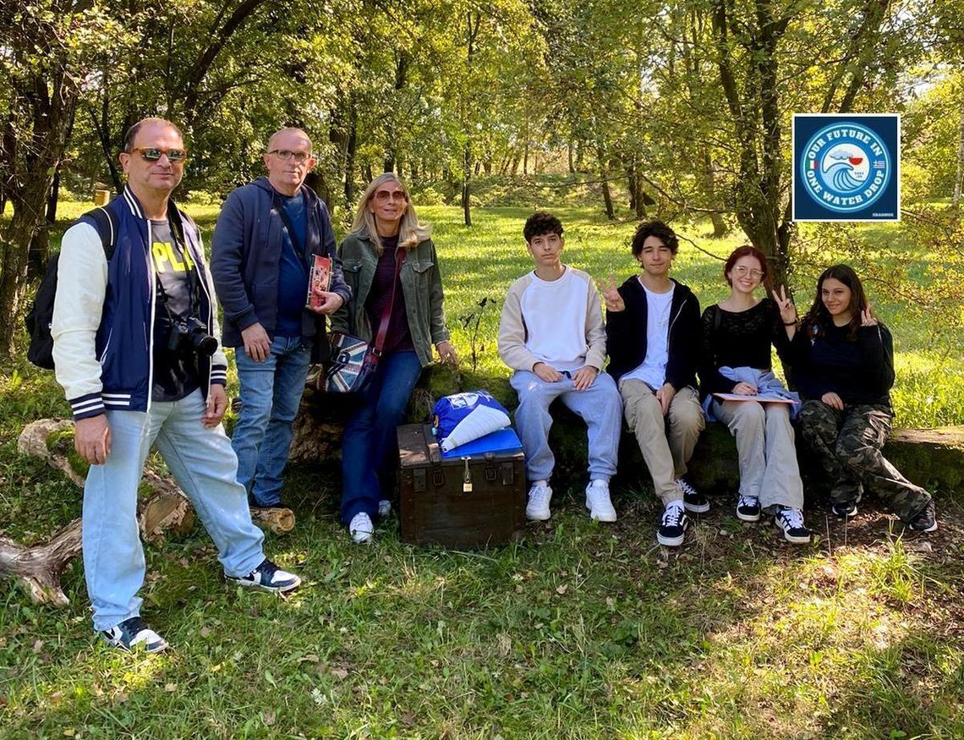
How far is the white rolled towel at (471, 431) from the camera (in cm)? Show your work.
Edges: (440, 445), (509, 417)
True span ≈ 42.5 cm
Span in the image = √((509 − 440)² + (445 − 417)²) = 74 px
Focal length ≈ 730 px
Depth = focal length × true span ÷ span in the image = 730 × 42.5 ÷ 74 = 419.3 cm
